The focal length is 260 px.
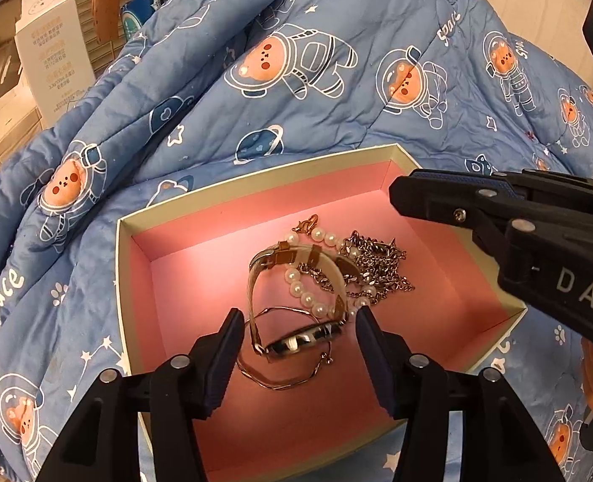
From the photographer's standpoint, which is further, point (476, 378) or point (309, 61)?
point (309, 61)

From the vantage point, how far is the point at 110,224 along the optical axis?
0.568 ft

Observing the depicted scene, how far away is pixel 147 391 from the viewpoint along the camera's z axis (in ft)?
0.207

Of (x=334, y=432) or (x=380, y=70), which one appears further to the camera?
(x=380, y=70)

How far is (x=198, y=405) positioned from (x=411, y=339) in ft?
0.431

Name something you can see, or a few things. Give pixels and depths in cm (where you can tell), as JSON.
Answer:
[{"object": "pink-lined box", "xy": [175, 281], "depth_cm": 15.8}, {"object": "thin gold bangle", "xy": [284, 378]}, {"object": "watch", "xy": [302, 340], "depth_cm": 12.2}, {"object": "pearl bracelet", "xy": [302, 289]}, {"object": "blue quilt", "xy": [344, 88], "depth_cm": 20.4}]

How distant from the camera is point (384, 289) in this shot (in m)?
0.158

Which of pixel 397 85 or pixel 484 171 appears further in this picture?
pixel 484 171

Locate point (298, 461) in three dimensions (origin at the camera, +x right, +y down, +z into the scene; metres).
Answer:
(0.000, 0.097, 0.083)

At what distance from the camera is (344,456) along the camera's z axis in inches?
2.72

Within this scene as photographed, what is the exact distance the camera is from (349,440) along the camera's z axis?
0.086 metres

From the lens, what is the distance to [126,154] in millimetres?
174

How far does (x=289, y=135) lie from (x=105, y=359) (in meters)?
0.233

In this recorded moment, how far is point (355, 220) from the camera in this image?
0.191 meters

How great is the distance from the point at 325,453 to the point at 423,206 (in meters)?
0.112

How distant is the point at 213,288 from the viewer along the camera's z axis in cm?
15.7

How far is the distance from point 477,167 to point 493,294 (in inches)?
7.50

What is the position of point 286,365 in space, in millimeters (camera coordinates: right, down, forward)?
(-6, 69, 133)
